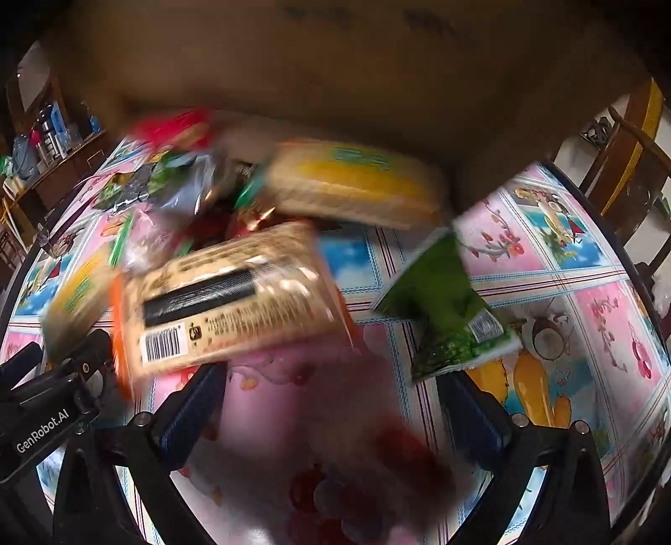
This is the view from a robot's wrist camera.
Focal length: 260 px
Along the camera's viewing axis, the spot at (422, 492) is 9 cm out.
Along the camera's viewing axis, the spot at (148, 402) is 10 cm out.
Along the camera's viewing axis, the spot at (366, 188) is 12 cm out.
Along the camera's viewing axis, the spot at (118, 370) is 10 cm out.
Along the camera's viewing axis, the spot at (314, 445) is 10 cm out.
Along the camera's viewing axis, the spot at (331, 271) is 15 cm out.
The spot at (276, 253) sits 13 cm from the camera.
